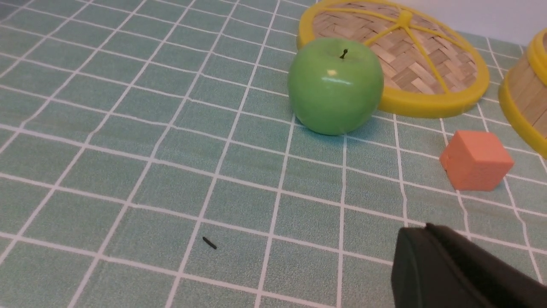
I need to know which is nearer the camera, point (x=129, y=18) or point (x=36, y=288).
Answer: point (x=36, y=288)
Give me the depth of point (x=267, y=85).
Answer: 36.6 centimeters
Tell me the distance between the camera and point (x=224, y=161).
Answer: 28.9 centimeters
Tell me the distance between point (x=224, y=161) and point (x=422, y=131).
Answer: 19.3 centimeters
Can you tell how far point (x=531, y=296) is from the camera?
Answer: 7.7 centimeters
Give the depth of point (x=422, y=131) relative to the camera.
Answer: 36.3 centimeters
If I'm looking through this camera, how far away is point (x=223, y=72)?
Answer: 36.7 centimeters
